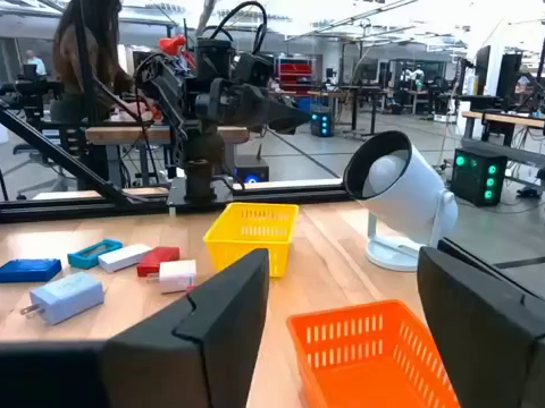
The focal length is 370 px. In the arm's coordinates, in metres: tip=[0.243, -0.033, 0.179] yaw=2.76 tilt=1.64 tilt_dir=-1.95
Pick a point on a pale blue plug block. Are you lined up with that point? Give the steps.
Pale blue plug block: pixel (68, 295)
Going straight down, the gripper lands: below the picture
Gap right in the picture: about -0.268 m
Gap up in the picture: about 0.247 m
Picture right, in the arm's axes = (cos(yaw), sin(yaw)) = (cos(2.76), sin(2.76)) = (-0.928, 0.372)
Picture up, in the arm's axes = (-sin(yaw), cos(yaw)) = (-0.372, -0.928)
Move = gap right * picture right + gap up * picture up = -0.268 * (-0.928, 0.372) + 0.247 * (-0.372, -0.928) = (0.157, -0.329) m
New position = tip + move = (0.243, -0.033) + (0.157, -0.329) = (0.400, -0.362) m
Length of the move = sqrt(0.157^2 + (-0.329)^2) = 0.365 m
Lined up (within 0.02 m)? 0.365 >= 0.02, so no
